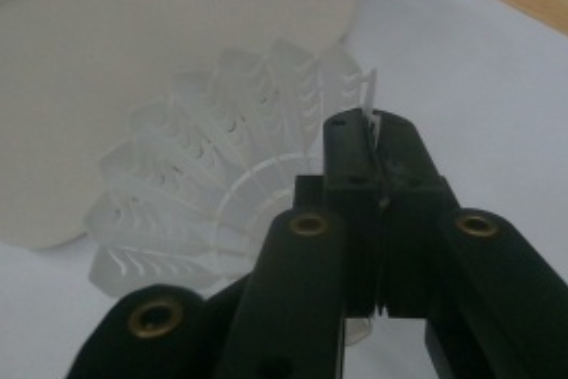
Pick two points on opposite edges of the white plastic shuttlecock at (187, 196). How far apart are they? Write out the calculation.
True span ≈ 9.7 cm
Edge pixels: (117, 295), (296, 45)
Span in the image = √((296 − 117)² + (295 − 45)²) = 307 px
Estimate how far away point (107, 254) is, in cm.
14.1
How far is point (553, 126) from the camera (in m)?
0.294
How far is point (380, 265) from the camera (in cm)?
8.0
